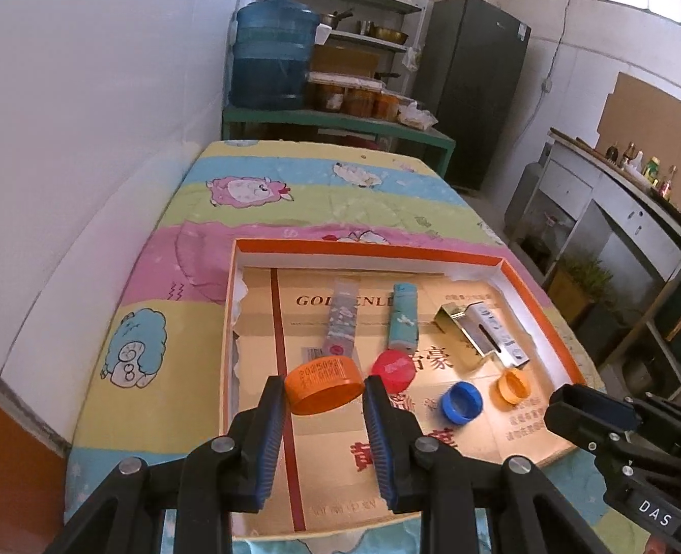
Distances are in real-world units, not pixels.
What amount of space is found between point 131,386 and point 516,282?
376mm

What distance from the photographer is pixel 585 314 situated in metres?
1.024

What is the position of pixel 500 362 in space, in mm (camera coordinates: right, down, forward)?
(144, 74, 246)

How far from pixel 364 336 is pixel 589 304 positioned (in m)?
1.270

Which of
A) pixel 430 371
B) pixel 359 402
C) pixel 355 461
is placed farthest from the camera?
pixel 430 371

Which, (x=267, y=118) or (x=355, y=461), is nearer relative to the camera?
(x=355, y=461)

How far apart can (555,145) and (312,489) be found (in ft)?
5.280

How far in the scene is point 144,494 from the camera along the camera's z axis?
0.051 meters

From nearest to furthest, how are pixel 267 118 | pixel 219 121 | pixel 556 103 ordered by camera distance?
pixel 219 121 → pixel 267 118 → pixel 556 103

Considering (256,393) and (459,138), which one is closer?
(256,393)

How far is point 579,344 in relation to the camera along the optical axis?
0.298 meters

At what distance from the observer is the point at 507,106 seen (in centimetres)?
176.4

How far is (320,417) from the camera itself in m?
0.180

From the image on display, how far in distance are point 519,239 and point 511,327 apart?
1.441m

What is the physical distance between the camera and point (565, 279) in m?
1.118

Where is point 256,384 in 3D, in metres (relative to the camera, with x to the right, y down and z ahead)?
(-0.054, 0.068, 0.186)

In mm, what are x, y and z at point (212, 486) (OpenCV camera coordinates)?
(-30, 48, 57)

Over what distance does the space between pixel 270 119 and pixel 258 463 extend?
989 millimetres

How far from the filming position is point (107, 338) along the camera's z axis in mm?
194

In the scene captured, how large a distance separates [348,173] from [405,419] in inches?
19.33

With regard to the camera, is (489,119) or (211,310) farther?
(489,119)

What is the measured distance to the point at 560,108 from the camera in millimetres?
1471

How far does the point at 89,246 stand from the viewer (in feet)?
0.583
